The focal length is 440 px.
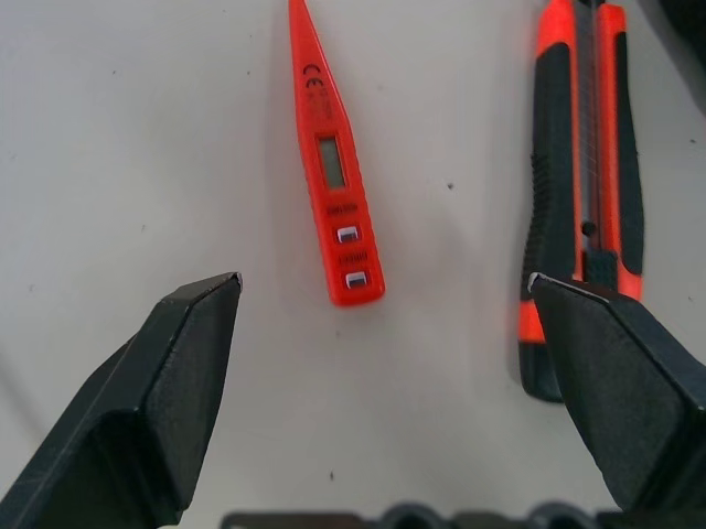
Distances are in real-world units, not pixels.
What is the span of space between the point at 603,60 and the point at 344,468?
0.535 ft

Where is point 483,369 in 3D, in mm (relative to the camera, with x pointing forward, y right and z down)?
(147, 44, 35)

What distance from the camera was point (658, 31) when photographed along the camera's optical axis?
16.3 centimetres

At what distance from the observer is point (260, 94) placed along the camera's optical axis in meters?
0.15

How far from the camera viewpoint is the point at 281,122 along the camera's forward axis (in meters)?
0.15

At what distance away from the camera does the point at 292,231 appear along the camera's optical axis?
14.5 centimetres

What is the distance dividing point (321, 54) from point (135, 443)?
126 mm

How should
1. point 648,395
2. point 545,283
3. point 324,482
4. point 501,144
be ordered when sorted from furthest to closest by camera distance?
point 501,144, point 324,482, point 545,283, point 648,395

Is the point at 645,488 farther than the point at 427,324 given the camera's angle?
No

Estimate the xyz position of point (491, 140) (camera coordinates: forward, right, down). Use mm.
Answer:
(154, 49, -45)

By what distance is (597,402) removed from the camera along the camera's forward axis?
0.251 feet

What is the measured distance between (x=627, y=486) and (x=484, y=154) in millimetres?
113

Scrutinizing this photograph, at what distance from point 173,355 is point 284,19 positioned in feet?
0.42

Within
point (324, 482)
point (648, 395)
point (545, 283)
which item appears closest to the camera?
point (648, 395)

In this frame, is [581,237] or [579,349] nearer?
[579,349]

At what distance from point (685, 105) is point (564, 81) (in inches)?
2.22

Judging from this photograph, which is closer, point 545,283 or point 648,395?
point 648,395

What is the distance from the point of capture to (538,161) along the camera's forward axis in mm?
147

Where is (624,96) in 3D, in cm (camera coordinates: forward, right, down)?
(14.8, 9.4, -5.9)

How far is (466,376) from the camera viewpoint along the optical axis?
0.15 meters

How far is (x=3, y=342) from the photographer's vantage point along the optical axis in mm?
134

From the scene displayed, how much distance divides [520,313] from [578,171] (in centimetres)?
5.2

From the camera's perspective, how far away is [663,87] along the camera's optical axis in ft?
0.53
